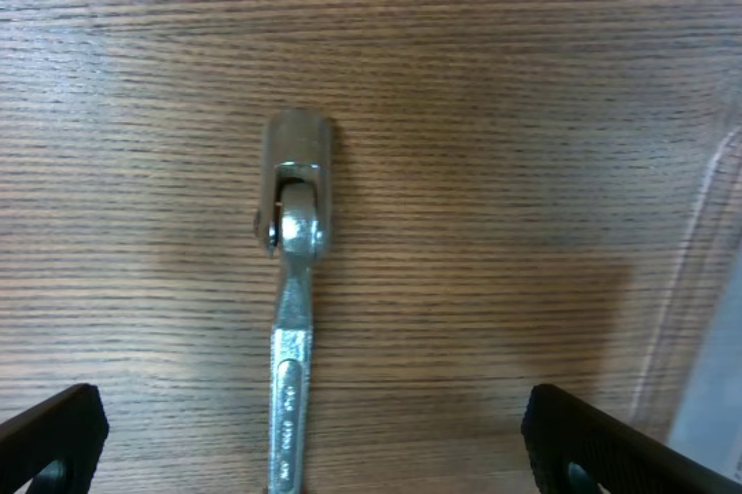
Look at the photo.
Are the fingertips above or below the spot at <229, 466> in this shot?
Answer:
In the shot, the fingertips are above the spot at <229, 466>.
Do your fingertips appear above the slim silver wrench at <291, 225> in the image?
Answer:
No.
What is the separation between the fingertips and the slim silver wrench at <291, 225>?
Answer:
3.9 cm, roughly.
